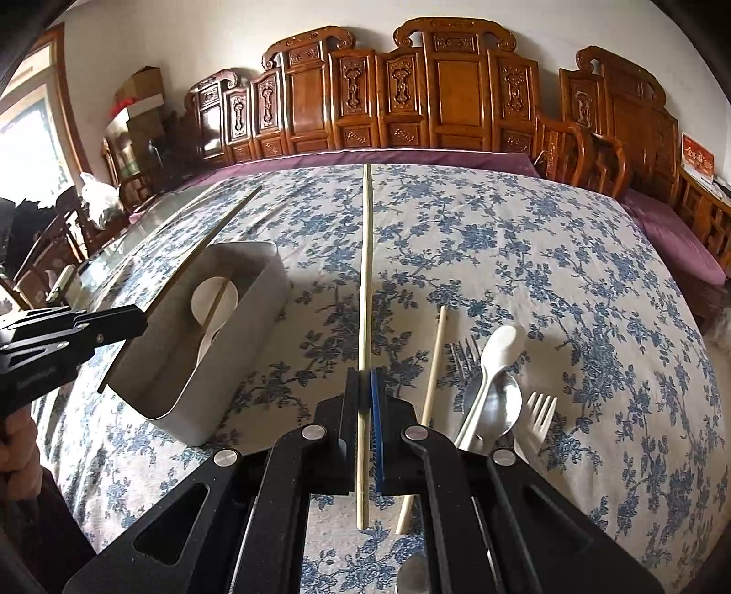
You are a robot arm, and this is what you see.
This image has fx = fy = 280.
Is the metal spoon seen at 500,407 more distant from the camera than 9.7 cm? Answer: Yes
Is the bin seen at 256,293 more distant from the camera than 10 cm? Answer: Yes
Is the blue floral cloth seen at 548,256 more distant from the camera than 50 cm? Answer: No
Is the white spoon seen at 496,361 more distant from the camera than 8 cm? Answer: Yes
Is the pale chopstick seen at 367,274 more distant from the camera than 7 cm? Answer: Yes
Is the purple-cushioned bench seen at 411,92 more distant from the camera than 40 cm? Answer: Yes
